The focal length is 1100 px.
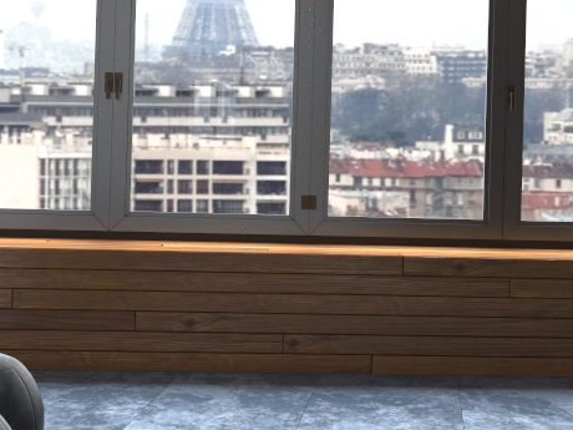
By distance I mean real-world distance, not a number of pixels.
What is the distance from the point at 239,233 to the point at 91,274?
0.82 m

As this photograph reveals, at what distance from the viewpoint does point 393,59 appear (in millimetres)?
5382

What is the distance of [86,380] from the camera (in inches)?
186

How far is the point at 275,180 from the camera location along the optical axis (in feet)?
17.7

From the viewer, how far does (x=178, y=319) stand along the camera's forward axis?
492 centimetres

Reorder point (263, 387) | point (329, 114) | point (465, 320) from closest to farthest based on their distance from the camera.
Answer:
1. point (263, 387)
2. point (465, 320)
3. point (329, 114)

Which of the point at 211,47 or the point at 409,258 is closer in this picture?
the point at 409,258

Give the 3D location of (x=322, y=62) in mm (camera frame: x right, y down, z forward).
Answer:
(173, -740, 5341)

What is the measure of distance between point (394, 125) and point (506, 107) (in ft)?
1.84

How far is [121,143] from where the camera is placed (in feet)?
17.4

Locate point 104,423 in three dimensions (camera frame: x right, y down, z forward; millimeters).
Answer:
(-658, 746, 4052)

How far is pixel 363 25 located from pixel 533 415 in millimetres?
2059

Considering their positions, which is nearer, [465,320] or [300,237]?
[465,320]

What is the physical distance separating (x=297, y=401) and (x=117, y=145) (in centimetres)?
161

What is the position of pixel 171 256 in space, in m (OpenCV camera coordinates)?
(-0.51, 0.18, 4.90)

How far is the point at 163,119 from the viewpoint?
5.32 m

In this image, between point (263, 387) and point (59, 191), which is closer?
point (263, 387)

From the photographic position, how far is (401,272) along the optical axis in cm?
498

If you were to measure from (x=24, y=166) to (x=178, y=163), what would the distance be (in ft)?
2.42

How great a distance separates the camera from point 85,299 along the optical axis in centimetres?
489

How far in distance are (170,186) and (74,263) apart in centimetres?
70

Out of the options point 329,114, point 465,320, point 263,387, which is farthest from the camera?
point 329,114

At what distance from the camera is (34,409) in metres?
2.90
